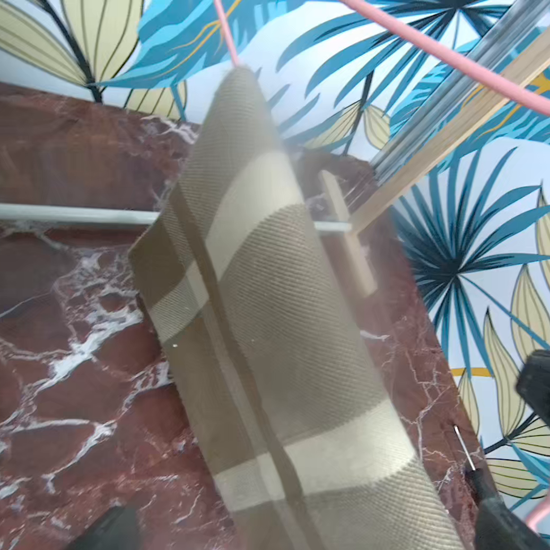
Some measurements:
**Which one is closer to the fingertips here, the fabric at <324, 487> or the thin brown strip at <289, 478>?**
fabric

